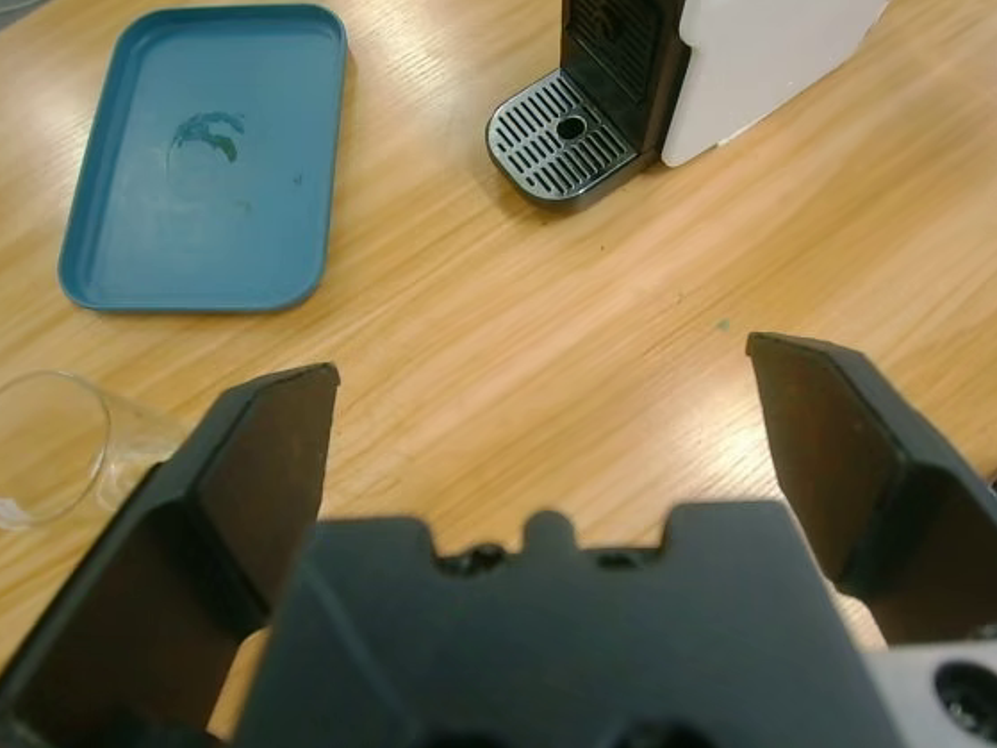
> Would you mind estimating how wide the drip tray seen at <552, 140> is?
8.7 cm.
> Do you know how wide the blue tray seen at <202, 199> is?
17.2 cm.
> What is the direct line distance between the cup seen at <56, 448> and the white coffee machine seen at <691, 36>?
42.4 cm.
